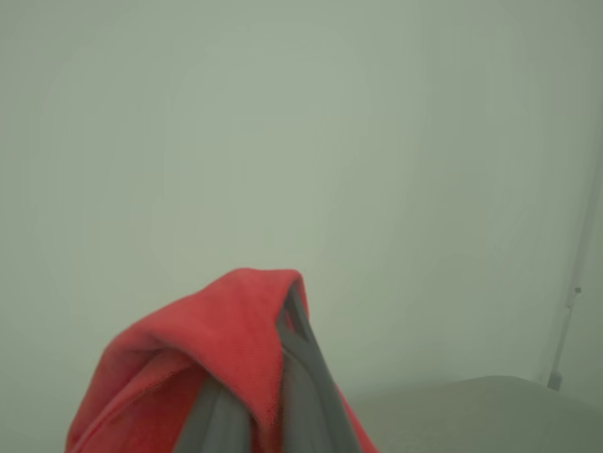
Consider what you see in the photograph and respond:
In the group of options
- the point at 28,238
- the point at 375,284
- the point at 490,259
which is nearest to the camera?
the point at 28,238

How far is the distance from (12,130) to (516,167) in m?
0.953

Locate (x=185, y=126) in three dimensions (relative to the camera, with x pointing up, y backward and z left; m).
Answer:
(0.158, -0.541, 0.185)

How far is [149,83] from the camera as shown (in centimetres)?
50.9

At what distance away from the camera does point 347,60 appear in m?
0.635

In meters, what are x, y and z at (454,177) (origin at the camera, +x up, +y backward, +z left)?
(0.101, -0.763, -0.313)

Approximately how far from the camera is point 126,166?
512 millimetres

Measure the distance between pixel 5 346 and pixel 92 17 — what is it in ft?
1.642

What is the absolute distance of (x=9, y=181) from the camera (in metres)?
0.440

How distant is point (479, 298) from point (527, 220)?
213 mm

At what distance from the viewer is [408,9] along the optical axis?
2.174 ft

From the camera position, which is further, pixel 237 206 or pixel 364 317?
pixel 364 317

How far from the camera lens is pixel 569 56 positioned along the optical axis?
0.830 metres

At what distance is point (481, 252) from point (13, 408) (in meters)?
0.969

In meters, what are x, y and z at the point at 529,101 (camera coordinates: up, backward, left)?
(0.265, -0.808, -0.486)

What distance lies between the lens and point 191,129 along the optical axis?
0.546 m

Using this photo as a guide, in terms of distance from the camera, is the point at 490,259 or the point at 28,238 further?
the point at 490,259

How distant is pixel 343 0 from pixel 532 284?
793mm

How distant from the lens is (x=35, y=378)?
1.583ft

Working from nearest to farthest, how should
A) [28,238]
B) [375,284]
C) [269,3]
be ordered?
[28,238] → [269,3] → [375,284]

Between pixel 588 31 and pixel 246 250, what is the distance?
0.914 metres

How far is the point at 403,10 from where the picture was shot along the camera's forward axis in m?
0.661
